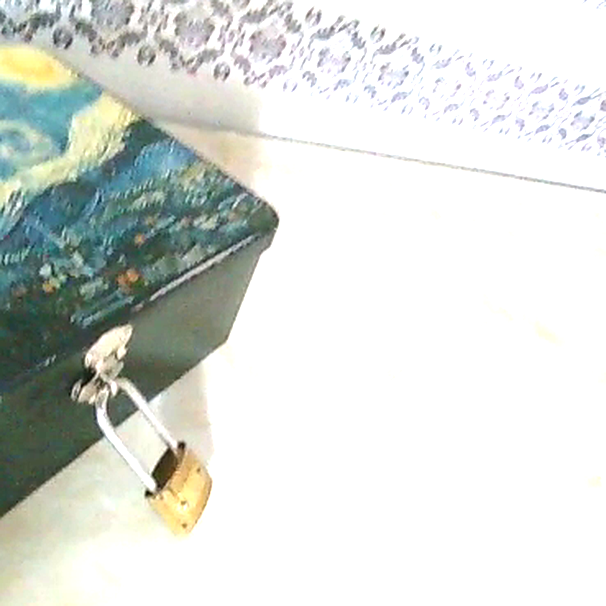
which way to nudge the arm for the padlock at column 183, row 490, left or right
left

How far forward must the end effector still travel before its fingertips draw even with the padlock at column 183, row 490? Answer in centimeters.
14.1

